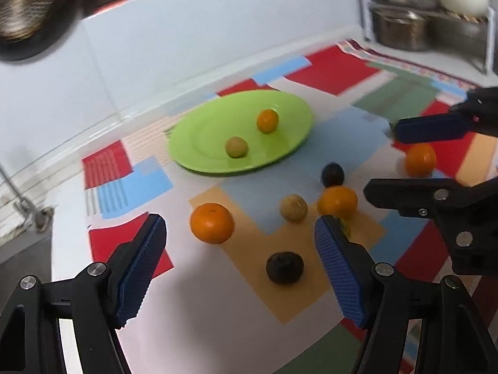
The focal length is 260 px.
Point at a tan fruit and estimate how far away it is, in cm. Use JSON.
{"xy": [293, 208], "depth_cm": 22.8}
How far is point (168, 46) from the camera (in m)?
0.430
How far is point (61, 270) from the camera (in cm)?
23.4
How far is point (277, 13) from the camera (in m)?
0.515
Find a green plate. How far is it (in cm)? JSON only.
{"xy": [201, 135], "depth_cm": 39.9}
